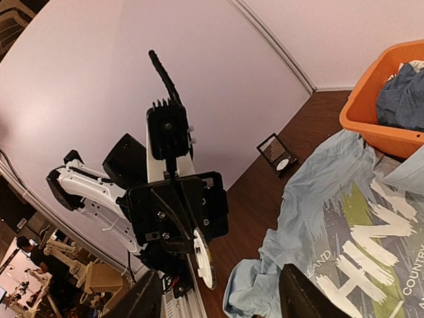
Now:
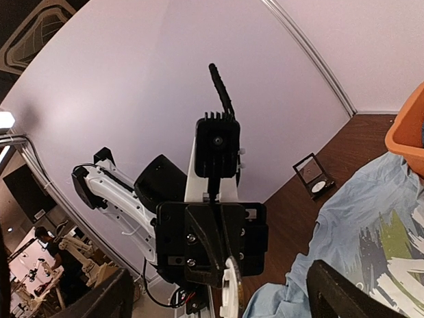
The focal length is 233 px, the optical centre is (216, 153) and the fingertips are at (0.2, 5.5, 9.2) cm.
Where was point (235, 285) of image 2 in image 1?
[204, 251]
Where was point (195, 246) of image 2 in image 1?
[166, 221]
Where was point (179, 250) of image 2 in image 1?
[153, 227]
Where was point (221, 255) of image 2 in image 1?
[189, 227]
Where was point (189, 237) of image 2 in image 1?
[159, 214]
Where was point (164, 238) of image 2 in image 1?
[138, 219]
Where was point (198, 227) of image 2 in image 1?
[165, 205]
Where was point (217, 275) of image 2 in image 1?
[189, 245]
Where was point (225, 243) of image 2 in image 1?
[190, 216]
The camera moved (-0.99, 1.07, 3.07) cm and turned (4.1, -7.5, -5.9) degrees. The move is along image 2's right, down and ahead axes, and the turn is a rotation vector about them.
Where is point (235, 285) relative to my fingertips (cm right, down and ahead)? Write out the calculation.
In image 1: (204, 251)
Lens distortion: too large to triangulate
Depth by eye ≈ 9.8 cm
Right of the camera ≈ 0.9 cm
Down from the camera ≈ 6.3 cm
Offset = (right, down, depth) - fingertips = (0.9, 6.3, 9.8) - (0.2, 5.5, 9.2) = (0.7, 0.8, 0.6) cm
Between the fingers? maybe
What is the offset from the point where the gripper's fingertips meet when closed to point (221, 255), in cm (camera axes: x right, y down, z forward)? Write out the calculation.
In image 1: (189, 227)
Lens distortion: too large to triangulate
Depth by eye ≈ 12.8 cm
Right of the camera ≈ 0.3 cm
Down from the camera ≈ 6.0 cm
Offset = (right, down, depth) - fingertips = (0.3, 6.0, 12.8) - (0.2, 5.5, 9.2) = (0.1, 0.5, 3.6) cm
Between the fingers? no
